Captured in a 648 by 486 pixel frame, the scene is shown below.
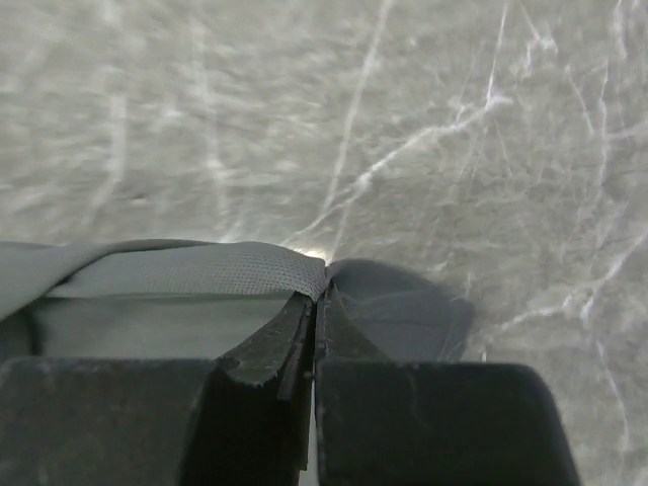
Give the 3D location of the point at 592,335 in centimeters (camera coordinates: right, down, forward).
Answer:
(21.3, 7.7, 32.1)

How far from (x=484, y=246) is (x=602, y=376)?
0.451ft

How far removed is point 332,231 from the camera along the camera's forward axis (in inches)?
14.58

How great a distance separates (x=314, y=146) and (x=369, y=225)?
0.307 ft

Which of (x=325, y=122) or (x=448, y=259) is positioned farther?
(x=325, y=122)

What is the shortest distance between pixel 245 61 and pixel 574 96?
1.028ft

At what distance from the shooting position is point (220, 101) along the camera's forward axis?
1.335 feet

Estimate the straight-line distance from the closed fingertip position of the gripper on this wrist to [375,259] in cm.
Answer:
21.5

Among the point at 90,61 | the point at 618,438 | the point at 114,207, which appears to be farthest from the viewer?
the point at 90,61

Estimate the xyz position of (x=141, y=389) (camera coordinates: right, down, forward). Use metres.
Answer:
(-0.016, 0.012, 0.032)

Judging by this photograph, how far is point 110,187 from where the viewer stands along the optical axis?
1.372 feet

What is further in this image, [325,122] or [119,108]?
[119,108]

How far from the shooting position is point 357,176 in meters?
0.37

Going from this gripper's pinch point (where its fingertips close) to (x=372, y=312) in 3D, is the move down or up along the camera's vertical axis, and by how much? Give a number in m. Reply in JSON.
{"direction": "down", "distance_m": 0.041}

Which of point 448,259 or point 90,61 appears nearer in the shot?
point 448,259

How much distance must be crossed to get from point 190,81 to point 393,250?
27.5 cm

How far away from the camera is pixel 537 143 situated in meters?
0.35

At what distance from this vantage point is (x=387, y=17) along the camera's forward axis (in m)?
0.39

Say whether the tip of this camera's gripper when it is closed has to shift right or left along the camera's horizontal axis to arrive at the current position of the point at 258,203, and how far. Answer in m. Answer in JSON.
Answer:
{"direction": "left", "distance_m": 0.065}

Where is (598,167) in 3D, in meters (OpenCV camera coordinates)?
(0.228, -0.063, 0.336)

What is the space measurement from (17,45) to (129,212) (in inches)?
10.26

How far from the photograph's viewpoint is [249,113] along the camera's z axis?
1.310 feet

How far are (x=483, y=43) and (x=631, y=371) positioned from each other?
1.009 feet

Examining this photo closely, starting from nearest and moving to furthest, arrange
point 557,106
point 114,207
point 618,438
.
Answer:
point 618,438 < point 557,106 < point 114,207

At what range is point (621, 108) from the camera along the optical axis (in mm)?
338

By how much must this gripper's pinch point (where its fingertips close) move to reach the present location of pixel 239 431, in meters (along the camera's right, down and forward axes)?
(-0.005, 0.003, -0.104)

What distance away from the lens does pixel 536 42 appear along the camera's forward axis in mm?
357
